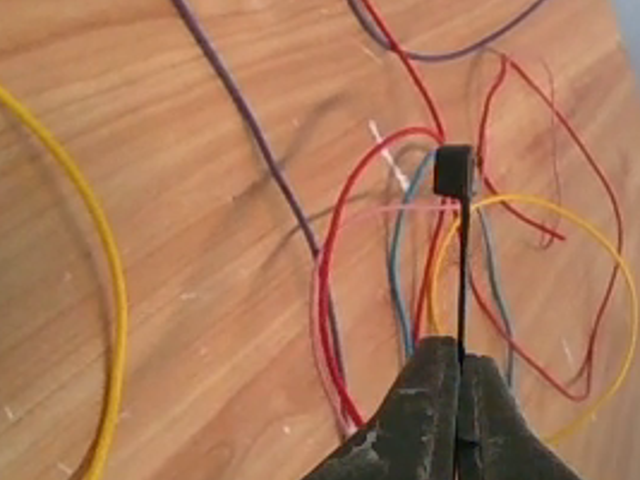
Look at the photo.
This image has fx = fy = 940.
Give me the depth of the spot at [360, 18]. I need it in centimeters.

Around 29.7 cm.

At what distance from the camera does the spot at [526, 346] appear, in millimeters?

Around 345 mm.

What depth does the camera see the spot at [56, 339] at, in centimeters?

Around 17.1 cm.

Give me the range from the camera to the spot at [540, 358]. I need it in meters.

Around 0.357 m.

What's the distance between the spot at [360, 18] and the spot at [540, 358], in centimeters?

Around 14.9 cm.

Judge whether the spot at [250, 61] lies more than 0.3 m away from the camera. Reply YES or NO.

NO.

